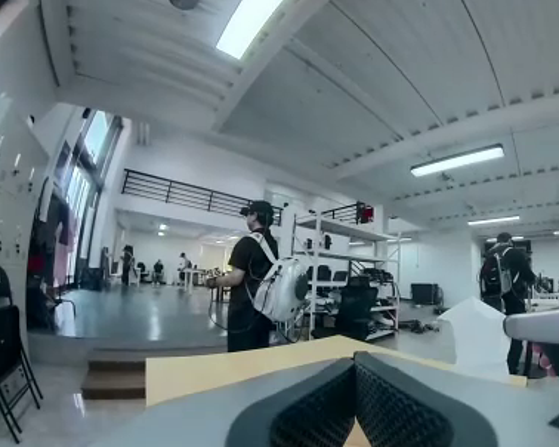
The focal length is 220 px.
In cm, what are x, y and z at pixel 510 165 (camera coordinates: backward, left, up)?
(-211.6, -325.4, 100.7)

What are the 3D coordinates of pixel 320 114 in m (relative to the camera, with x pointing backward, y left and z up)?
(-2.374, -0.397, 1.215)

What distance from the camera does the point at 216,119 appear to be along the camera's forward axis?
2498 millimetres

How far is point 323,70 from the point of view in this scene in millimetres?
1782

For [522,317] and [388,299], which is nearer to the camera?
[522,317]

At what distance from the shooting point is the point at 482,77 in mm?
1247

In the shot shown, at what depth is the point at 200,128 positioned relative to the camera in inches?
100.84

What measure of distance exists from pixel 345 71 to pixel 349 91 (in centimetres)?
23.1

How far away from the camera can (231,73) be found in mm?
1996

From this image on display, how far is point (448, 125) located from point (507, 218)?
338.8 centimetres

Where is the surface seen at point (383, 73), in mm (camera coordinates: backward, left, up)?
(-1631, -808, 1343)

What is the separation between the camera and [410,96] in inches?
70.29

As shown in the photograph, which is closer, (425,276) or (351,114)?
(351,114)

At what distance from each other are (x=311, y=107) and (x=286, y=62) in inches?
23.44

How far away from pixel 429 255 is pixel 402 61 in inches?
189.24

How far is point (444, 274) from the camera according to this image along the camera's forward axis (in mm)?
4360

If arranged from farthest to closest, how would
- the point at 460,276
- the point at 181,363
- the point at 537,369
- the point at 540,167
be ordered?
the point at 460,276, the point at 540,167, the point at 537,369, the point at 181,363

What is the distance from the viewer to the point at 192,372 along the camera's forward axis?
2.260 ft

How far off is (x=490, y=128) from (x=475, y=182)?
6.139 ft

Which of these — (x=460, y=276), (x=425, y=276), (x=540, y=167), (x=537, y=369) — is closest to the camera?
(x=537, y=369)

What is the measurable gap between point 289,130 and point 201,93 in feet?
3.544

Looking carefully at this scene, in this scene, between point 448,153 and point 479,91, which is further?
point 448,153

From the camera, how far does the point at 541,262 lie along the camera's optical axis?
3065 millimetres
